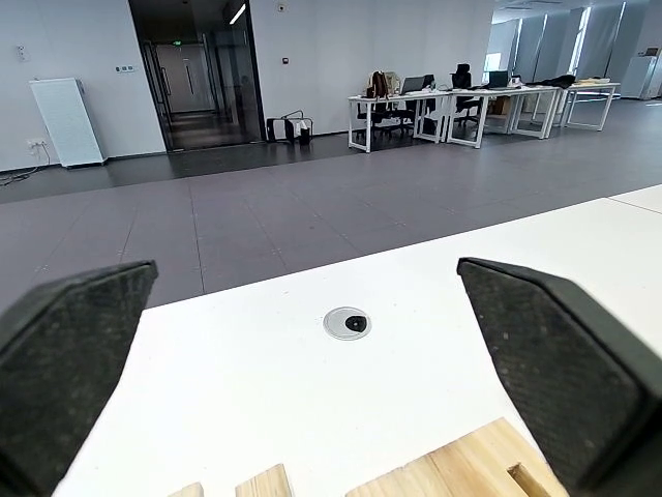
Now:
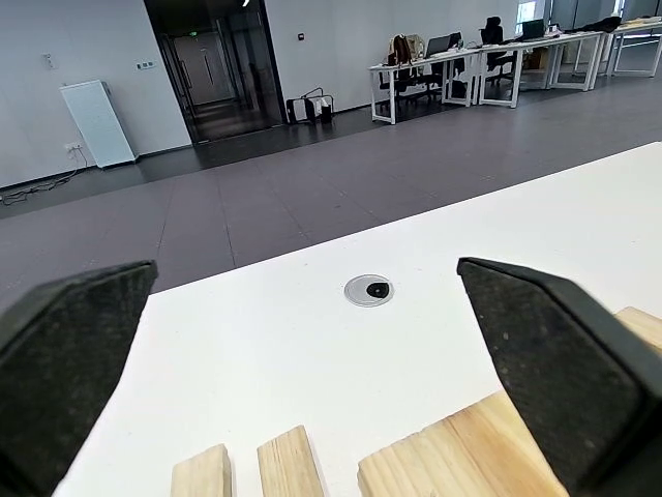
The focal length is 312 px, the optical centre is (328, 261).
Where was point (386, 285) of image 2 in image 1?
[363, 318]
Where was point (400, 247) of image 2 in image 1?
[378, 281]
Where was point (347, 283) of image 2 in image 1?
[325, 314]
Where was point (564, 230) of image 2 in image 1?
hidden
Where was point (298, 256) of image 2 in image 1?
[278, 283]
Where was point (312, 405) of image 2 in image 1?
[292, 441]
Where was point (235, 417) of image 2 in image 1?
[212, 454]
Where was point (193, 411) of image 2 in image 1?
[168, 446]
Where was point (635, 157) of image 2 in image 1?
[585, 210]
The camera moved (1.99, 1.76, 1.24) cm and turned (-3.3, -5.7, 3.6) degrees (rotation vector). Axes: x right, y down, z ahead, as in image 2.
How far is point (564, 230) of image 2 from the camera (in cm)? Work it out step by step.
Same point in image 1: hidden, so can't triangulate
Depth: about 46.3 cm
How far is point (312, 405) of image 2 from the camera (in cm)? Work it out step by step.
Same point in image 1: (292, 441)
Lens distortion: small
Corrected for the turn = (292, 441) rotated by (3.3, 5.7, -3.6) degrees = (334, 418)
Disparity in x = 334 - 312 = 22 px
Pixels from centre = 334 - 328 = 6 px
Depth = (focal length * move right - pixels from centre * move ahead) / disparity = (312 * 1.99 - 6 * 1.24) / 22 = (620.88 - 7.44) / 22 = 613.44 / 22 = 27.9 cm
